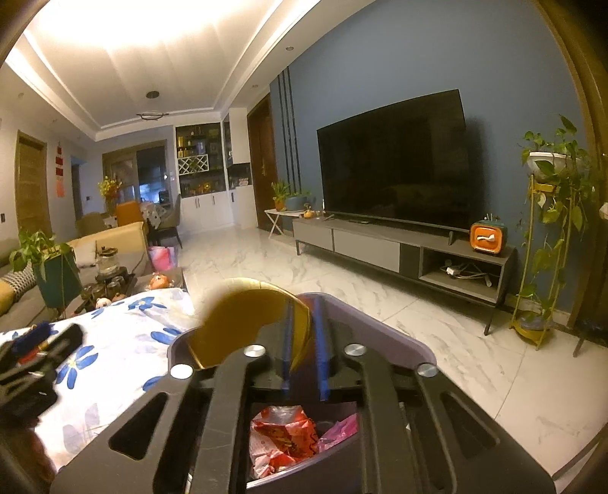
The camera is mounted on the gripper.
**Question:** Does the camera see the spot at pixel (442, 154) at a greater distance than the spot at pixel (322, 164)? (yes/no)
**Answer:** no

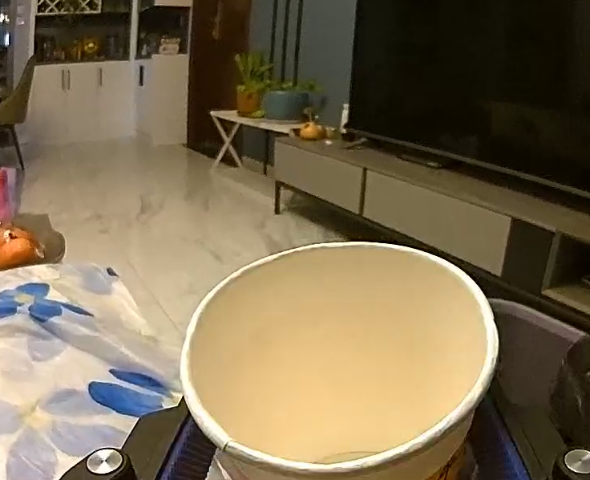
**Question:** Does the camera see the spot at pixel (256, 69) at a greater distance than the spot at pixel (97, 99)? (yes/no)
**Answer:** no

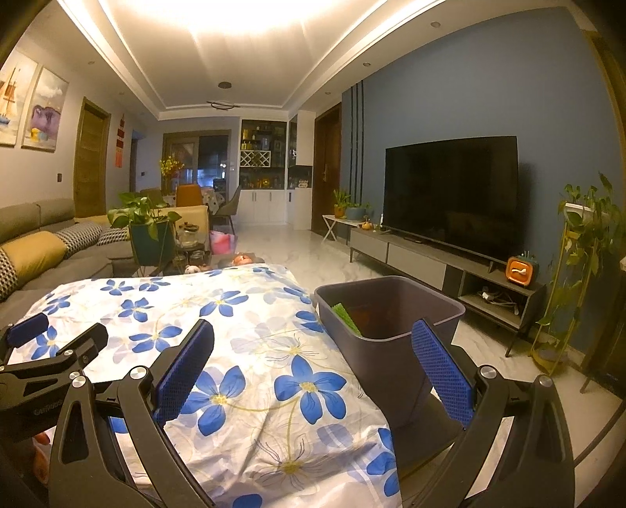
**Question:** Does the camera see the spot at pixel (303, 102) at a greater distance than the spot at pixel (206, 407)? (yes/no)
**Answer:** yes

